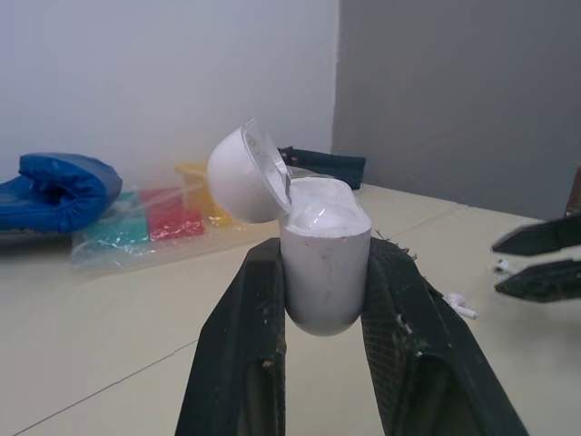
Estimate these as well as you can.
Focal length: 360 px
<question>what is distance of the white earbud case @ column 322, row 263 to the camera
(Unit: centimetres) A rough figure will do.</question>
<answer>I'd say 7 centimetres.</answer>
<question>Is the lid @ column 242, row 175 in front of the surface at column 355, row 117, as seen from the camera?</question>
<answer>Yes</answer>
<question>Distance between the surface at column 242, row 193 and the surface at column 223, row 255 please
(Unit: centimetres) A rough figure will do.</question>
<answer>roughly 36 centimetres</answer>
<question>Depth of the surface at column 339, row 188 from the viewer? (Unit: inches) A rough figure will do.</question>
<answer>About 4 inches from the camera.</answer>
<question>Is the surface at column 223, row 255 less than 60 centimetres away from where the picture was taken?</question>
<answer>Yes</answer>
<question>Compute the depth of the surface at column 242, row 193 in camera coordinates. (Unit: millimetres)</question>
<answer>Looks like 73 millimetres.</answer>
